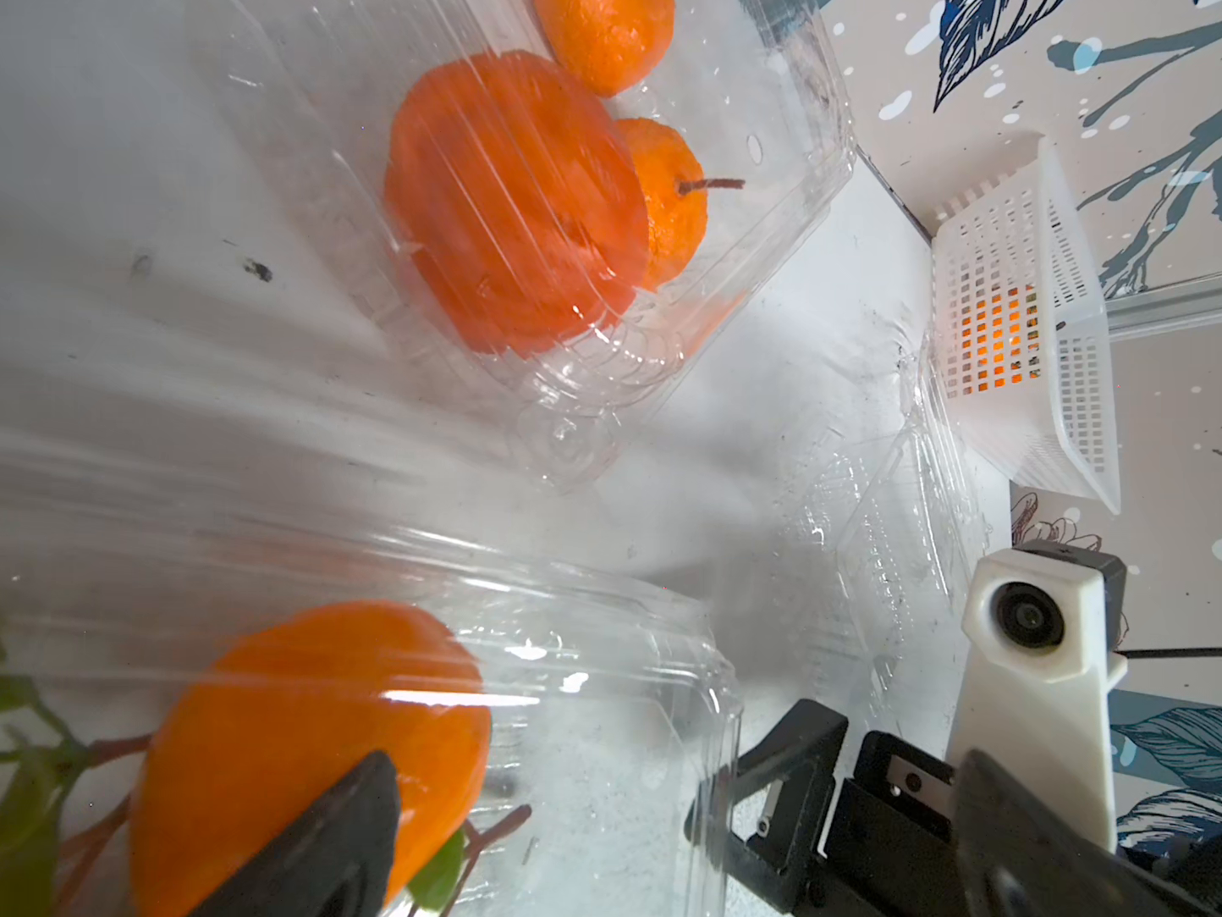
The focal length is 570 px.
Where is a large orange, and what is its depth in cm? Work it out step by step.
Pixel: (602, 2)
Endpoints: (542, 27), (674, 27)
Apparent size = 674 − 542 = 132 px
True size ≈ 5.2 cm
Distance = focal length × true size ÷ apparent size = 570 × 5.2 ÷ 132 = 22.5 cm
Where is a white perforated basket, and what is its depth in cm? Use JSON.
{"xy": [1021, 361], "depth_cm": 46.4}
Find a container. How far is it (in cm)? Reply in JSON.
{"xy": [761, 96], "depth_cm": 35.7}
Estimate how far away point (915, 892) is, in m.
0.191
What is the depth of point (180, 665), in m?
0.137
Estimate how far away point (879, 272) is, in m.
0.473
